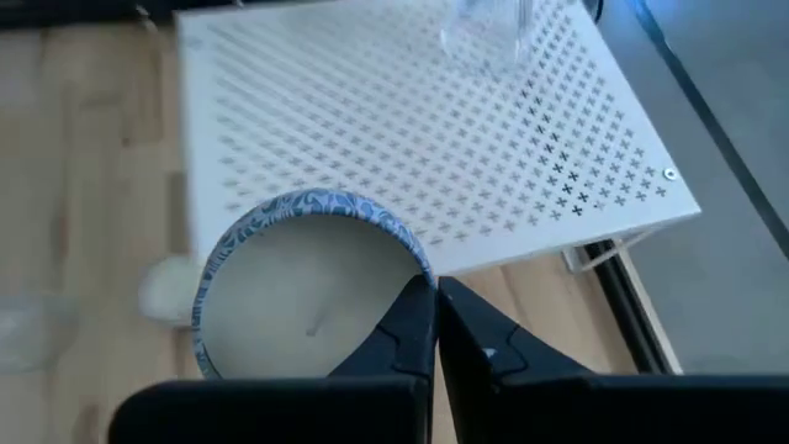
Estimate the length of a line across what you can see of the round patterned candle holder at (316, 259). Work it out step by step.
Actual size ≈ 6.4 cm
Edge pixels: (201, 369), (383, 208)
Size in the image = √((383 - 201)² + (369 - 208)²) = 243 px
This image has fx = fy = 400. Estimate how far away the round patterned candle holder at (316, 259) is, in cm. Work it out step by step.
Depth = focal length × actual size / size in the image = 400 × 6.4 / 243 = 10.5 cm
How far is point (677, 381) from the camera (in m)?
0.035
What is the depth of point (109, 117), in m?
0.425
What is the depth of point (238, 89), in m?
0.268
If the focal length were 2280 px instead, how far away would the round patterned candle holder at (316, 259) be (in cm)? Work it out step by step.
Depth = focal length × actual size / size in the image = 2280 × 6.4 / 243 = 60.0 cm
